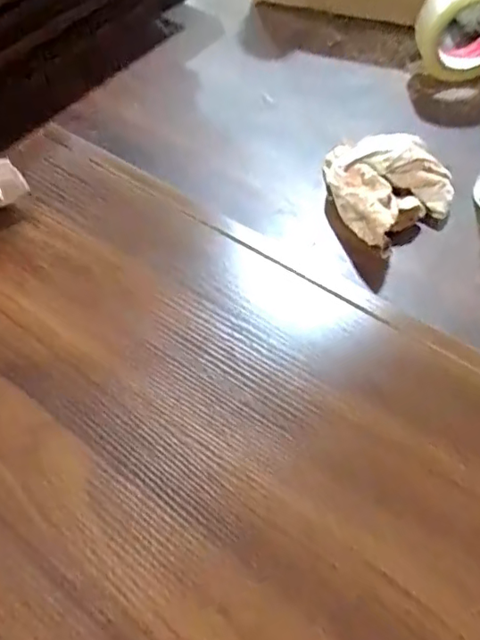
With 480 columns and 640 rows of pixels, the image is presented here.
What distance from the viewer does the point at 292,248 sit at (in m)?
0.53

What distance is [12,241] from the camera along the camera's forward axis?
1.602ft

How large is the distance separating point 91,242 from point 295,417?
0.25 m

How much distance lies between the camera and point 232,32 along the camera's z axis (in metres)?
0.71

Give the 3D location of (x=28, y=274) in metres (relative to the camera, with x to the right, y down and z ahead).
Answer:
(-0.182, -0.039, 0.466)

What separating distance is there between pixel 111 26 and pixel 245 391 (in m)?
0.58

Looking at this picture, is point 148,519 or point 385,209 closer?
point 148,519

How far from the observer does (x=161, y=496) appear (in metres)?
0.36

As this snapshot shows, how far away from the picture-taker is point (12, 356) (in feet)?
1.38

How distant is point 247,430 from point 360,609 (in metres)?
0.13

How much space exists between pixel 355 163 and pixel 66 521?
413 millimetres

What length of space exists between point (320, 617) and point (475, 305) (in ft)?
1.02

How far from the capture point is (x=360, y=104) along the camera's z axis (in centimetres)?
64.1

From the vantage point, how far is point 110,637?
1.032 ft

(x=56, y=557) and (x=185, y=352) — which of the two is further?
(x=185, y=352)

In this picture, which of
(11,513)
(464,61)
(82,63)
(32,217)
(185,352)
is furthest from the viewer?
(82,63)

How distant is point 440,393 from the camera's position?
37.8cm

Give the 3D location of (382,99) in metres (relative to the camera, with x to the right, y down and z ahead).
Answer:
(0.164, -0.254, 0.642)

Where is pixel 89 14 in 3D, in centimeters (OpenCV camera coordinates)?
(-18.7, -37.9, 68.5)

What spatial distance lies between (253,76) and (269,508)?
530mm

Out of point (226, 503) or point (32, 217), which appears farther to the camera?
point (32, 217)

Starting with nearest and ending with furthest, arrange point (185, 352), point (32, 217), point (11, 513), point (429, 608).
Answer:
point (429, 608)
point (11, 513)
point (185, 352)
point (32, 217)

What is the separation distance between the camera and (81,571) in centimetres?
33.6
